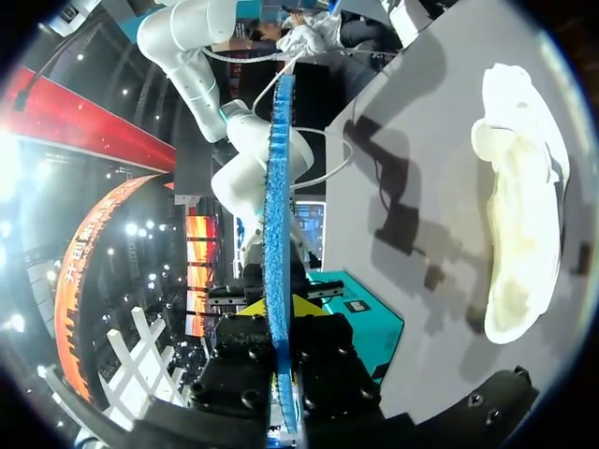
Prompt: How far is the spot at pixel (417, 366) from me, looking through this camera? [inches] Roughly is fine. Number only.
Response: 10

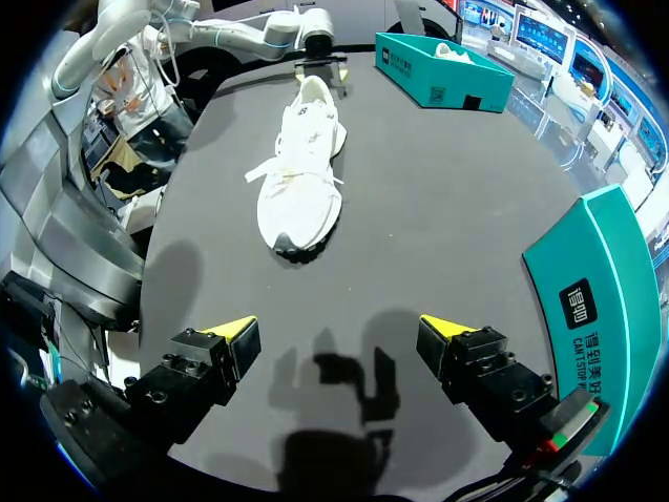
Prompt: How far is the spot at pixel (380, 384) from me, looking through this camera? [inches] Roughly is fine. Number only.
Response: 8

